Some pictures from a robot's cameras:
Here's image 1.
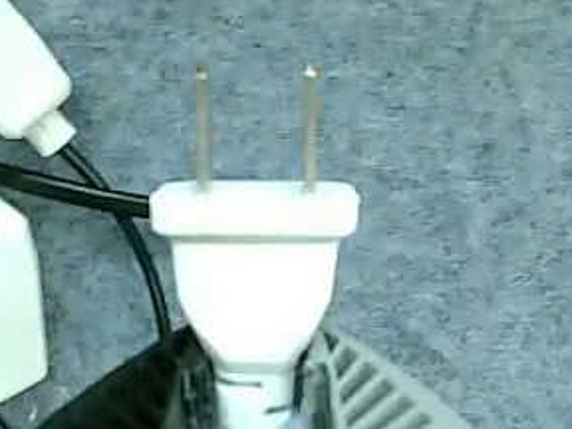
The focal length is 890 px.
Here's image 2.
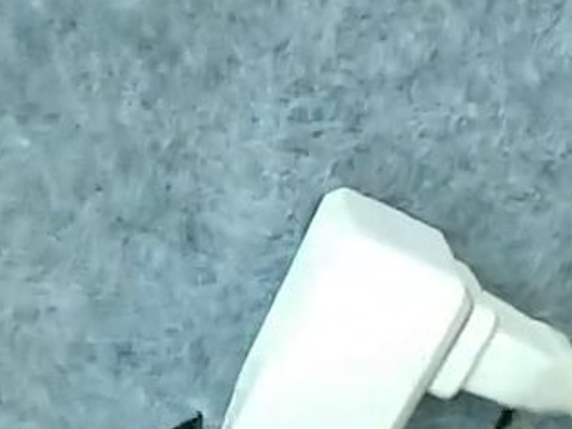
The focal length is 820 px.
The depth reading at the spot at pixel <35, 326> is 13 cm.
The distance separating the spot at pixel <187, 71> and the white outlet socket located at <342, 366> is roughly 5 cm.
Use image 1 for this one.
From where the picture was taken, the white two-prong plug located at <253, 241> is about 12 cm away.
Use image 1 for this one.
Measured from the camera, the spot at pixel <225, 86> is 21 cm away.
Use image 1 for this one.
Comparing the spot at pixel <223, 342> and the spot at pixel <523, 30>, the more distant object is the spot at pixel <523, 30>.
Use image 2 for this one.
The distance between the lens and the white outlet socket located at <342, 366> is 11 cm.
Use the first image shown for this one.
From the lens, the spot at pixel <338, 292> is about 23 cm away.
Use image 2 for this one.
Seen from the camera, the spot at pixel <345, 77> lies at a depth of 12 cm.
